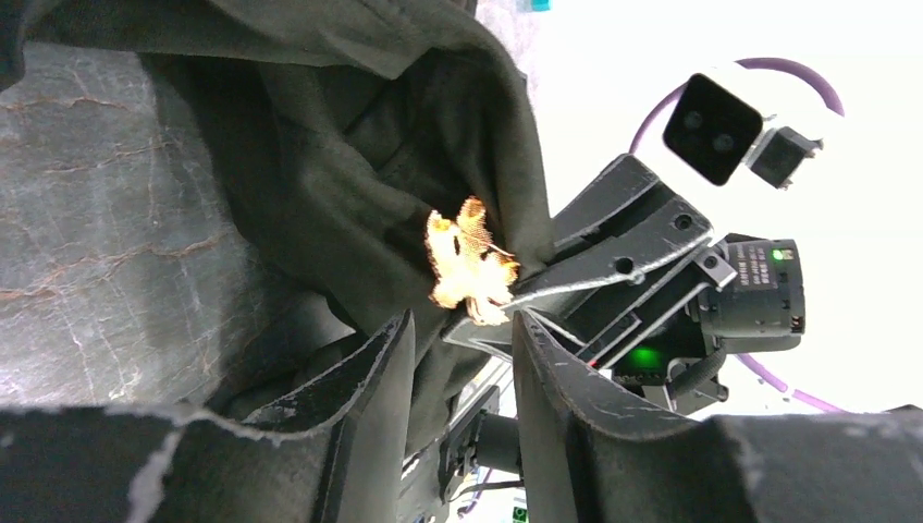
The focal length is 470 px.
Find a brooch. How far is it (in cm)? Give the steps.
Position in the image: (468, 267)
Opposite edges: (468, 199), (478, 325)
Size in the image = sqrt((478 - 468)^2 + (325 - 199)^2) = 126 px
Physical size ≈ 4.3 cm
Distance = focal length * physical size / size in the image = 470 * 4.3 / 126 = 16.0 cm
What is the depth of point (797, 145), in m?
0.193
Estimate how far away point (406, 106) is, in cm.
16.6
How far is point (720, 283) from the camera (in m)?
0.205
